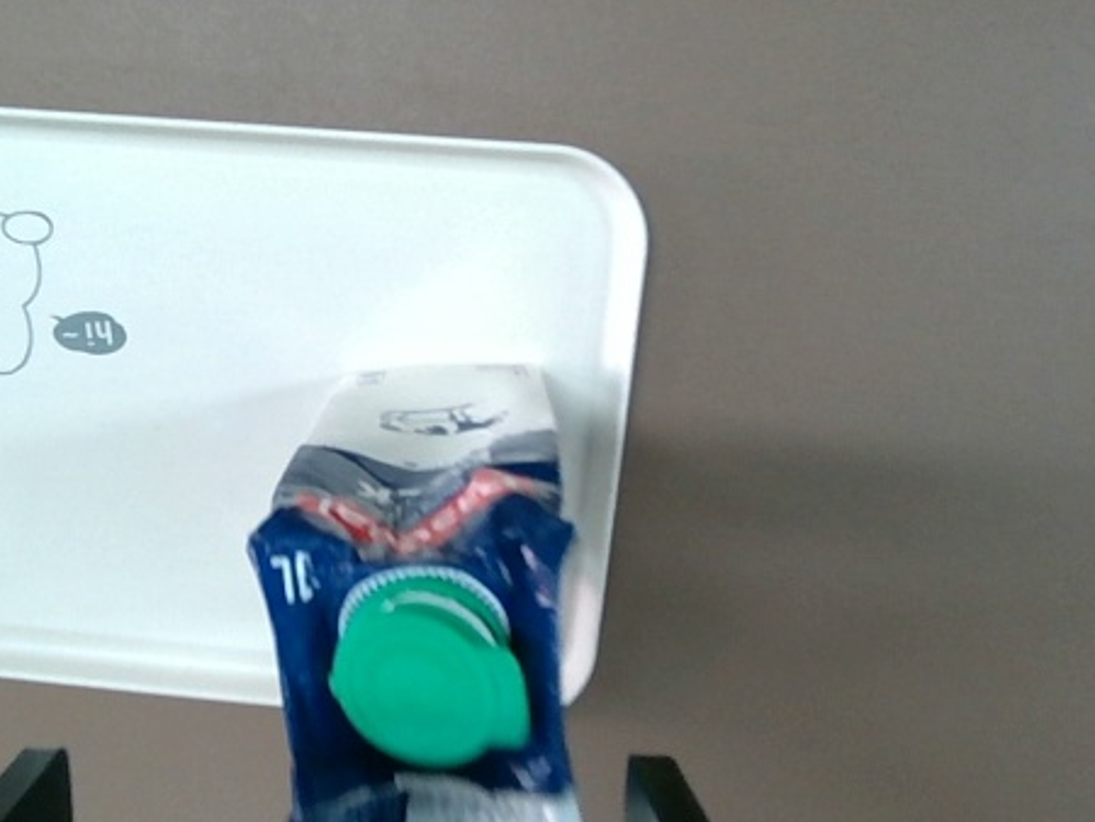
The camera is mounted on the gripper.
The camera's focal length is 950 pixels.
Q1. will need to grip the green cap, how wide is it
A rough figure will do.
A1. 34 millimetres wide.

Q2. Is the white tray or is the green cap the farther one from the camera?
A2. The white tray sits farther back.

